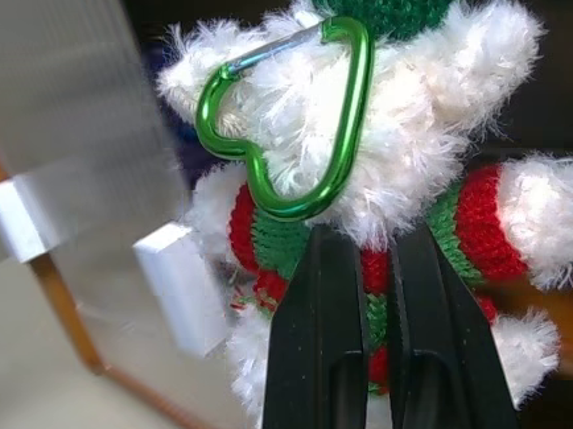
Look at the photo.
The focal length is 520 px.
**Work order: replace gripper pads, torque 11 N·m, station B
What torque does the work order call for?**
It calls for 11 N·m.

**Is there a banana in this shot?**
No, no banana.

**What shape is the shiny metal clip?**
It's shaped like a heart.

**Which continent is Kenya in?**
Kenya is in Africa.

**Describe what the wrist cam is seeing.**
Black gripper fingers are over a fuzzy white plush toy in red and green knit, with a green metal clip lying on it.

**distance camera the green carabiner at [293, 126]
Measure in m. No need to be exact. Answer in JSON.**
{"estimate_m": 0.09}

